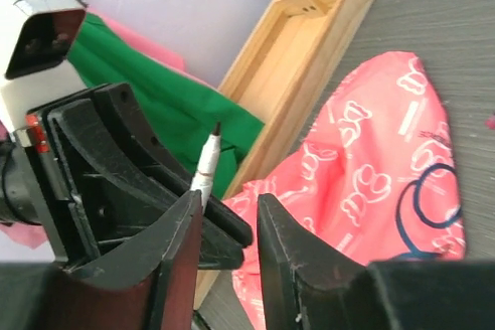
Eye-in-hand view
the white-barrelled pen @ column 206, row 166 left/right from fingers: left 12 mm
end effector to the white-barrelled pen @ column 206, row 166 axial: 40 mm
